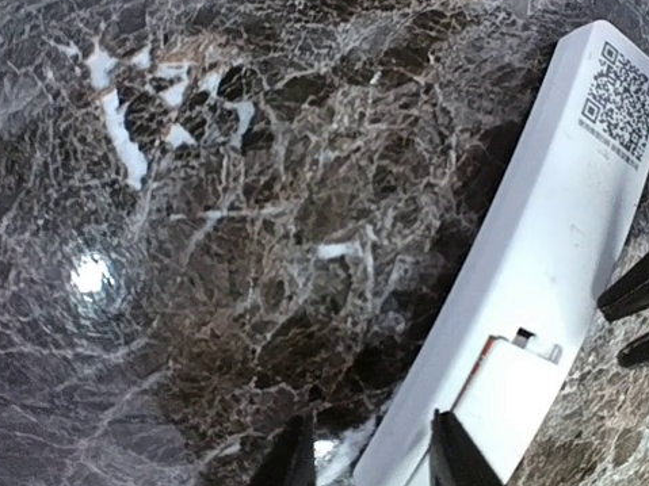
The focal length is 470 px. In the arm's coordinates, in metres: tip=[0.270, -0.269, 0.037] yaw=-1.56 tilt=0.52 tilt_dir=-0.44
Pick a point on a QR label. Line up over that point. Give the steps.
QR label: pixel (619, 110)
Where the gripper would land: (350, 392)
Gap right in the picture ≈ 0.071 m
Gap up in the picture ≈ 0.074 m
Picture right, in the arm's axes = (cos(yaw), sin(yaw)) = (cos(-1.56), sin(-1.56)) = (0.011, -1.000)
Picture up, in the arm's axes = (-sin(yaw), cos(yaw)) = (1.000, 0.011)
Move = gap right * picture right + gap up * picture up = 0.071 * (0.011, -1.000) + 0.074 * (1.000, 0.011) = (0.075, -0.070) m
Goal = tip + move = (0.270, -0.269) + (0.075, -0.070) = (0.345, -0.339) m
Length of the move = sqrt(0.075^2 + (-0.070)^2) = 0.103 m
Lined up before the move (within 0.02 m)? 0.103 >= 0.02, so no
